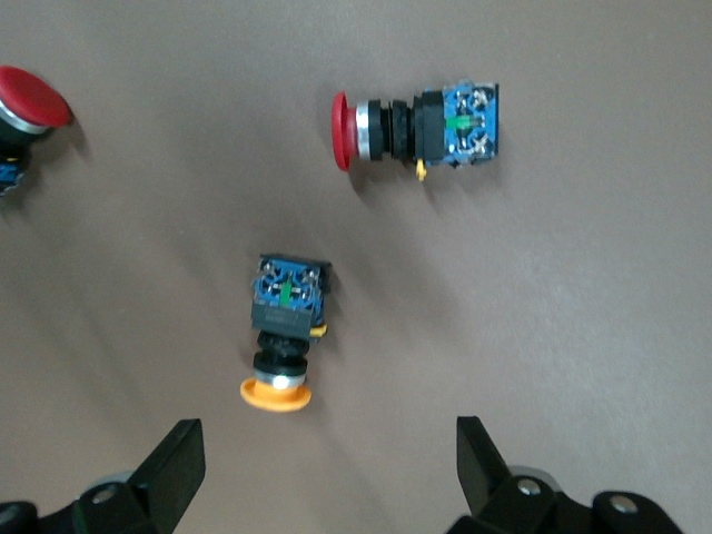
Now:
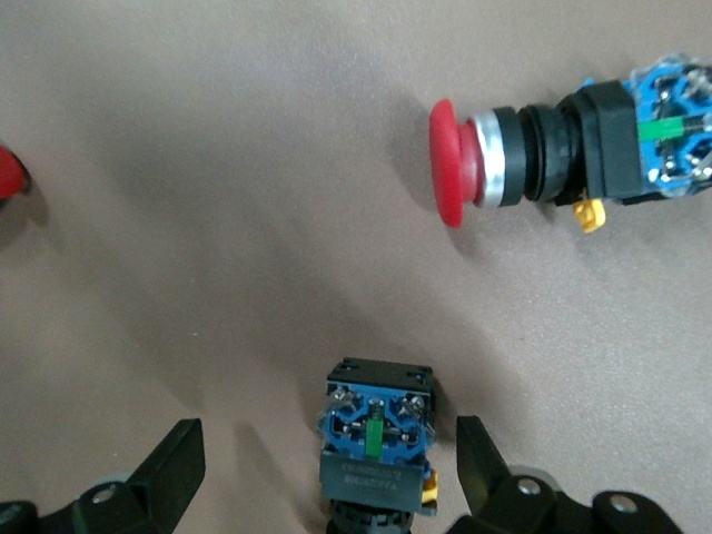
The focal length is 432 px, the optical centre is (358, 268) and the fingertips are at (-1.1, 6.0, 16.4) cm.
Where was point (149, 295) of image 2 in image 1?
[152, 203]
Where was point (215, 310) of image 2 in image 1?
[195, 217]
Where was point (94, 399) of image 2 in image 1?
[111, 271]
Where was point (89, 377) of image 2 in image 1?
[108, 256]
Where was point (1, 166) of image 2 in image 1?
[54, 105]
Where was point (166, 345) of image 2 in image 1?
[161, 238]
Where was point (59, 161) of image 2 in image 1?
[95, 104]
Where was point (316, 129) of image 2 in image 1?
[270, 101]
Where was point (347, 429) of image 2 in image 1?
[270, 288]
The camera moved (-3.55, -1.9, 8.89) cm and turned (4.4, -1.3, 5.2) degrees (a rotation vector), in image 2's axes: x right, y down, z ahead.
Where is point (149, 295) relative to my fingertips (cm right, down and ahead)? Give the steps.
In image 1: (152, 203)
Lens distortion: small
Without the rotation = (152, 203) rotated by (-4.4, 1.3, -5.2) degrees = (162, 255)
Parallax in y = 255 − 295 = -40 px
Pixels from centre = 255 − 268 = -13 px
Depth = (focal length × move down − pixels from centre × move ahead) ÷ parallax = (432 × (-1.9) − (-13) × 8.89) ÷ (-40) = (-820.8 − (-115.57)) ÷ (-40) = -705.23 ÷ (-40) = 17.6 cm
Right of the camera = (x − centre x) × depth ÷ focal length = (149 − 358) × 17.6 ÷ 432 = -8.5 cm
Down from the camera = (y − centre y) × depth ÷ focal length = (295 − 268) × 17.6 ÷ 432 = 1.1 cm
From the fingertips = (right, down, depth) − fingertips = (-8.5, 1.1, 17.6) − (-1.1, 6.0, 16.4) = (-7.4, -4.9, 1.2) cm
Between the fingers? no
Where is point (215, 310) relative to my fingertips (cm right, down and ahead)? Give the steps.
In image 1: (195, 217)
Lens distortion: small
Without the rotation = (195, 217) rotated by (-4.4, 1.3, -5.2) degrees = (204, 265)
Parallax in y = 265 − 310 = -45 px
Pixels from centre = 265 − 268 = -3 px
Depth = (focal length × move down − pixels from centre × move ahead) ÷ parallax = (432 × (-1.9) − (-3) × 8.89) ÷ (-45) = (-820.8 − (-26.67)) ÷ (-45) = -794.13 ÷ (-45) = 17.6 cm
Right of the camera = (x − centre x) × depth ÷ focal length = (215 − 358) × 17.6 ÷ 432 = -5.8 cm
Down from the camera = (y − centre y) × depth ÷ focal length = (310 − 268) × 17.6 ÷ 432 = 1.7 cm
From the fingertips = (right, down, depth) − fingertips = (-5.8, 1.7, 17.6) − (-1.1, 6.0, 16.4) = (-4.7, -4.3, 1.2) cm
Between the fingers? no
